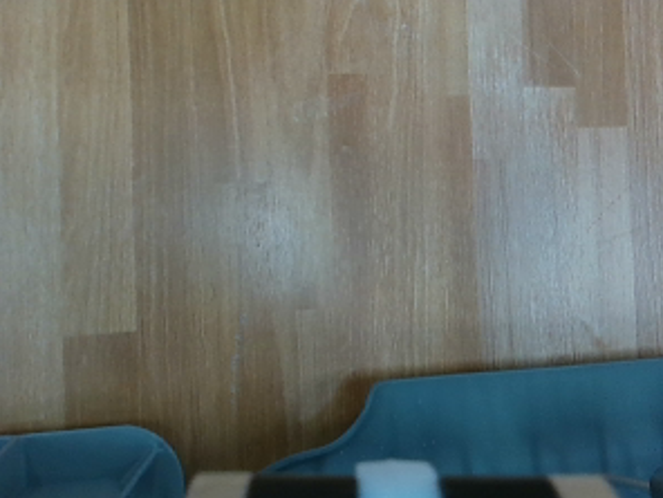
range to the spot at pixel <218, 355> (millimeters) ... 280
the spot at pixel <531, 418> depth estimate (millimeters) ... 287
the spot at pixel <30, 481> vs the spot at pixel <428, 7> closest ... spot at pixel <30, 481>
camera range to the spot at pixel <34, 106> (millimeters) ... 269
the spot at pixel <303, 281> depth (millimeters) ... 290
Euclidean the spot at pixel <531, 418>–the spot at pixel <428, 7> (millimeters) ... 184
